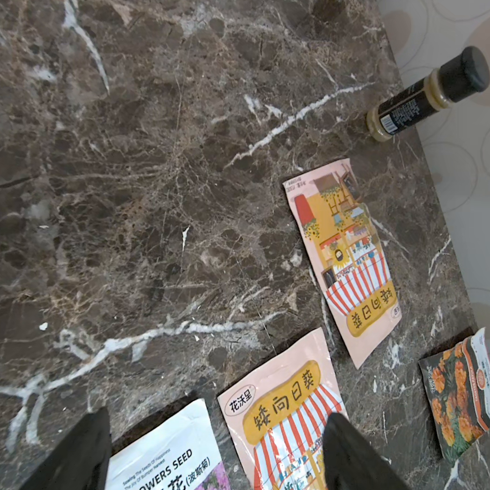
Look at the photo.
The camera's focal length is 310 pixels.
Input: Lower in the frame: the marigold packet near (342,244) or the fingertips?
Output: The fingertips are lower in the frame.
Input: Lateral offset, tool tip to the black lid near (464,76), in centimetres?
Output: Maybe 23.3 cm to the right.
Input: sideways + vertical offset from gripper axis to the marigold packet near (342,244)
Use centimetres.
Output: It's 12.9 cm to the right and 4.5 cm down.
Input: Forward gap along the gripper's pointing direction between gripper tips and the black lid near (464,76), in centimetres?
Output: Looks like 26.4 cm.
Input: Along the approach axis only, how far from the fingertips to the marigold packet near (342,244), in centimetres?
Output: 21.7 cm more.
